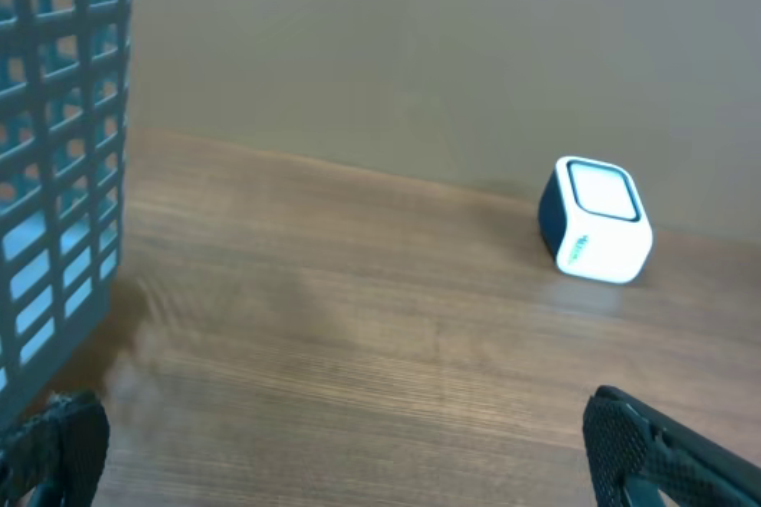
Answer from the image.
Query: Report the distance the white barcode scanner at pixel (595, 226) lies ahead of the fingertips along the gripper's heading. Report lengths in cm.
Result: Still 35.5 cm.
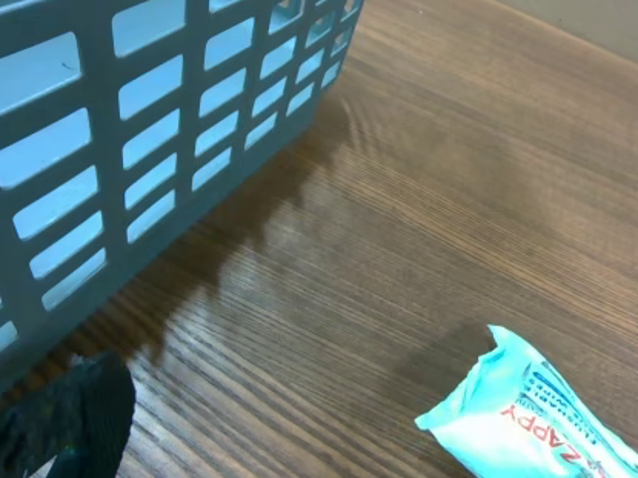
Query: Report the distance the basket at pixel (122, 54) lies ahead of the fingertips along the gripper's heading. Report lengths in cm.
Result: Still 6.6 cm.
